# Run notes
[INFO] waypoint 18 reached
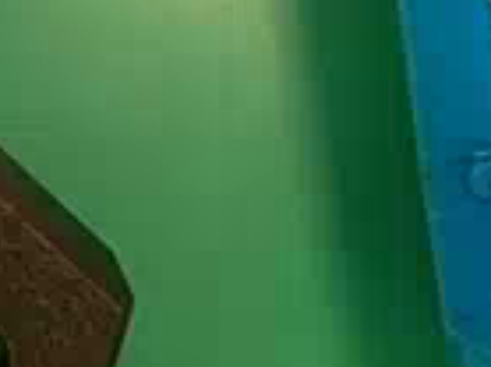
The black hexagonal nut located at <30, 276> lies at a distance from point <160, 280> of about 6.3 cm.
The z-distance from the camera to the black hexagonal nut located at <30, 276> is 15.2 cm.
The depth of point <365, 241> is 22.5 cm.
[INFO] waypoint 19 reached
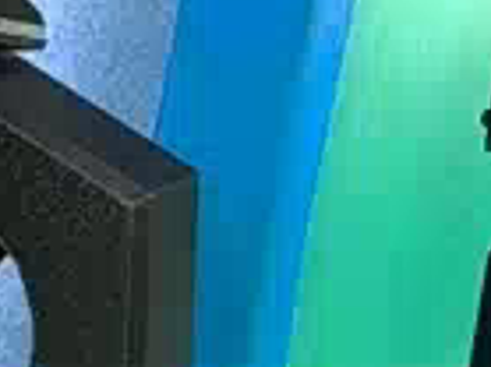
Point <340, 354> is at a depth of 45.6 cm.
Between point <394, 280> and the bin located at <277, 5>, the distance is 23.5 cm.
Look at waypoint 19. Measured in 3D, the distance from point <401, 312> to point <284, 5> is 25.6 cm.
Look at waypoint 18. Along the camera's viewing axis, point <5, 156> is 16.9 cm out.
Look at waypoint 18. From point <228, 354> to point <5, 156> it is 8.7 cm.
